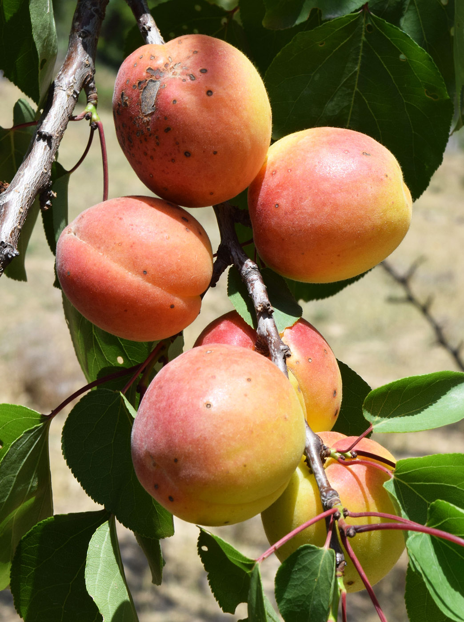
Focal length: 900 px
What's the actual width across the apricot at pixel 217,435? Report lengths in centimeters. 4.4 cm.
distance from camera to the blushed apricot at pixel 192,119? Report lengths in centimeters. 24.9 cm.
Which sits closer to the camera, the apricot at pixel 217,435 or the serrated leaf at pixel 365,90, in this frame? The apricot.
